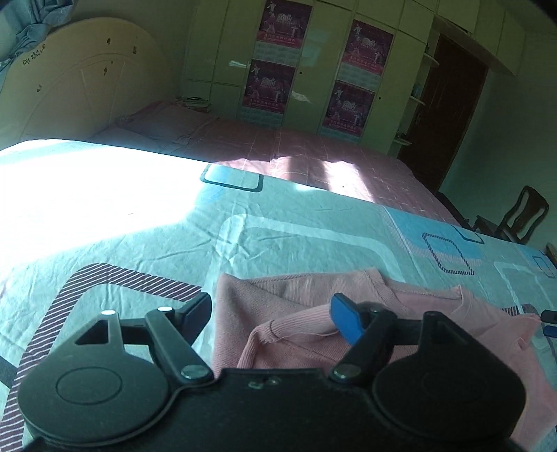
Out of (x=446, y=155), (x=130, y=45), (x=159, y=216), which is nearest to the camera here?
(x=159, y=216)

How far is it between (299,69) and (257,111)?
0.558 meters

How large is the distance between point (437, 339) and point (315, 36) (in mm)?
2416

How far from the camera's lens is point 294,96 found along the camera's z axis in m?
2.073

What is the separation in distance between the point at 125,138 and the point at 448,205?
3446 mm

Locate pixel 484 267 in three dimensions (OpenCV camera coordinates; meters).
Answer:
(0.450, 0.066, 0.413)

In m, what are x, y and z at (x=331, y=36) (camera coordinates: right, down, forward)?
(0.501, -1.720, 1.701)

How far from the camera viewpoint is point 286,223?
0.370 meters

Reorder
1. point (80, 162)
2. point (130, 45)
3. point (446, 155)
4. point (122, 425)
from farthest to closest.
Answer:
1. point (446, 155)
2. point (130, 45)
3. point (80, 162)
4. point (122, 425)

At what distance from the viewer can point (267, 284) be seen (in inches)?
10.52

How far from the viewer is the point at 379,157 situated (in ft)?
5.539

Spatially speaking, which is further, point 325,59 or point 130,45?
point 325,59

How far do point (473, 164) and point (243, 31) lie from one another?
118.47 inches

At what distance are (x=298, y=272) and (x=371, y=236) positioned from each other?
16.3 centimetres

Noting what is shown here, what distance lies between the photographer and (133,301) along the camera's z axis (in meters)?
0.217

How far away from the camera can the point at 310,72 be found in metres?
1.929

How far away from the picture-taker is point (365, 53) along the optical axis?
1.768 metres

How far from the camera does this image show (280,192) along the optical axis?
0.433 metres

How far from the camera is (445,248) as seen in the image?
1.404 ft

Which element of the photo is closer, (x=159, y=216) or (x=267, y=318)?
(x=267, y=318)

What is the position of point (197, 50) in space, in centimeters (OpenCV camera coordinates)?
(-67.1, -165.2, 180.8)

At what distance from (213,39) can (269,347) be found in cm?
243.5
